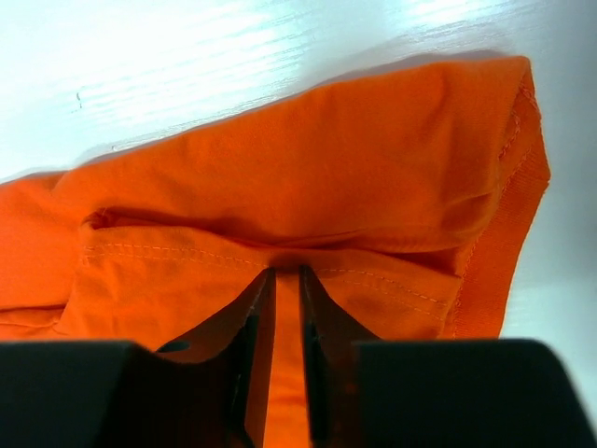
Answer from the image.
Input: how far away is pixel x=481, y=287 from the camera in this shot
No need to be exact.
Output: 15 cm
Input: how far away is pixel x=97, y=97 from the camera in this shot
No need to be exact.
Output: 14 cm
Input: Work out how far pixel x=292, y=348 is from pixel x=566, y=97. No need to be exact.
Output: 15 cm
